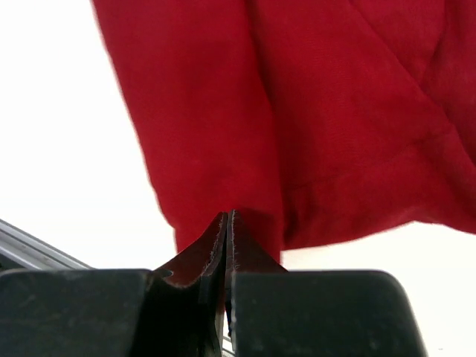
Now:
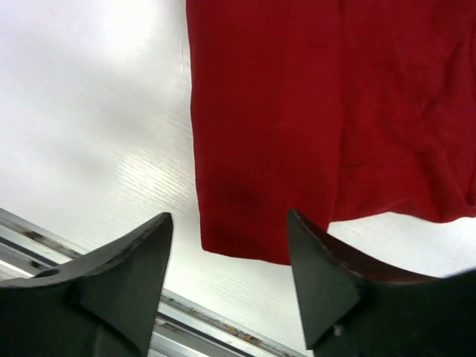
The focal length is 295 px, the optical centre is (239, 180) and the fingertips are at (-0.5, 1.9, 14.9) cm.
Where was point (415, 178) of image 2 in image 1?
[423, 177]
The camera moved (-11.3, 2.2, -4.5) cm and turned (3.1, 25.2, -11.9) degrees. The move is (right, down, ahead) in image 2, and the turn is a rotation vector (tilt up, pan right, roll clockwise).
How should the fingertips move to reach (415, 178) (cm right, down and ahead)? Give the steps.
In image 1: (423, 177)
Lens distortion: small
With the camera's turn undone = (423, 177) rotated by (-3.1, -25.2, 11.9) degrees = (271, 213)
Parallax in x = 271 - 415 = -144 px
Pixels from centre = 271 - 239 = 32 px
Depth = (focal length × move right - pixels from centre × move ahead) / parallax = (295 × (-11.3) - 32 × (-4.5)) / (-144) = (-3333.5 - (-144)) / (-144) = -3189.5 / (-144) = 22.1 cm
Right of the camera ≈ 13.3 cm
Down from the camera ≈ -0.1 cm
From the fingertips = (right, down, depth) - fingertips = (13.3, -0.1, 22.1) - (-0.5, 1.9, 14.9) = (13.8, -2.0, 7.2) cm
Is that point where the fingertips would close? no
